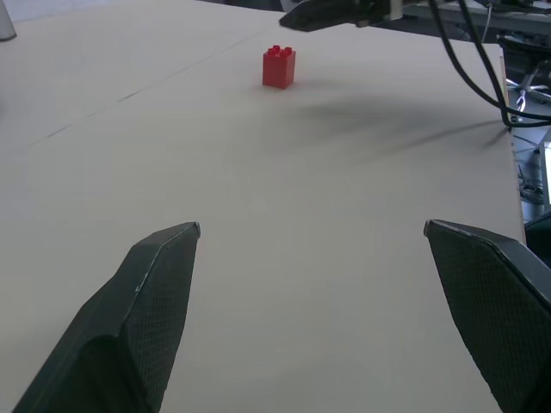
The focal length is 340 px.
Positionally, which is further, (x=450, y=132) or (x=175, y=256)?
(x=450, y=132)

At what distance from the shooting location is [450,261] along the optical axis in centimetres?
8.7

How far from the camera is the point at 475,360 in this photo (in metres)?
0.076

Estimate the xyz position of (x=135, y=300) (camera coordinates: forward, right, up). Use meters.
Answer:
(0.061, -0.025, -0.017)

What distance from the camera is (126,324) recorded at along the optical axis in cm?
5.7

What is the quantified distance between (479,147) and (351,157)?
13.1 cm

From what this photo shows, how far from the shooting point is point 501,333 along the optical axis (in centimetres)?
6.8

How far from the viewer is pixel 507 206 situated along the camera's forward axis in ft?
0.842

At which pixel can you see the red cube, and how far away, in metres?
[279,67], 0.396 metres

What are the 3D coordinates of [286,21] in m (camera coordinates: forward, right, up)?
(0.345, 0.011, 0.192)

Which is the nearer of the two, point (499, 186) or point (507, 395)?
point (507, 395)

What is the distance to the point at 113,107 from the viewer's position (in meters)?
0.361

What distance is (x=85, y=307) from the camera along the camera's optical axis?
0.061 m

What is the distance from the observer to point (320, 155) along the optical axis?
297 millimetres

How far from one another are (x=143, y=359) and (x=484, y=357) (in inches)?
2.79

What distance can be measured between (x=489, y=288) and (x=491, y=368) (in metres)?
0.017

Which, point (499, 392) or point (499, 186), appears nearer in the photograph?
point (499, 392)
